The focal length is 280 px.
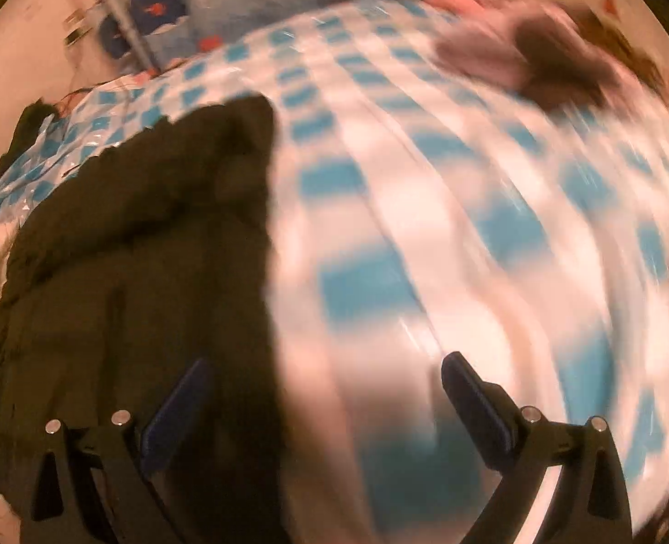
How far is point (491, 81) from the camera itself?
321mm

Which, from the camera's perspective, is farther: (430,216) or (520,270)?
(430,216)

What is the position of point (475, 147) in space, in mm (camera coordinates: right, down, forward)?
(137, -121, 230)

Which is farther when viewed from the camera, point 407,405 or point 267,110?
point 267,110

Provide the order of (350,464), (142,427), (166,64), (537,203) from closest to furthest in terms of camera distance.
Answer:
(142,427), (350,464), (537,203), (166,64)

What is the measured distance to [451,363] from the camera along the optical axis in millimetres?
102

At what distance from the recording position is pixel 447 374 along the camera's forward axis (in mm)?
105

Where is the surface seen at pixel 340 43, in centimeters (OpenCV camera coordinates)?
(1.7, -46.4, 43.3)

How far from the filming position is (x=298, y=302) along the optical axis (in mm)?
177

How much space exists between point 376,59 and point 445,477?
1.879ft

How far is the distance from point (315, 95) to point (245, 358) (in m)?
0.36

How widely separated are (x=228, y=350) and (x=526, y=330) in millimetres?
170

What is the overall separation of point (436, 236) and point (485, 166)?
0.327 ft

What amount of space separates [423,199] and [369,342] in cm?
11.8

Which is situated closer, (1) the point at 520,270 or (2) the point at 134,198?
(1) the point at 520,270

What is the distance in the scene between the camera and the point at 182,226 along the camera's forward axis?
0.21m

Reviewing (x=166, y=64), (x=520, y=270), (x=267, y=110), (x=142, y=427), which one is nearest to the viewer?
(x=142, y=427)

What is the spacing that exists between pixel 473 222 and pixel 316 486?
0.634ft

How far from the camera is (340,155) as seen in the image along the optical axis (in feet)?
0.83

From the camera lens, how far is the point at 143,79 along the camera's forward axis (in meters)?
0.60

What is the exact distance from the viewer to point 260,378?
0.14 m

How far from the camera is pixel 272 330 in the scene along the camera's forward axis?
0.545 ft

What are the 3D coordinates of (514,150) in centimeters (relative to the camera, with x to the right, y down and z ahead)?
(18.0, -12.1, 22.0)
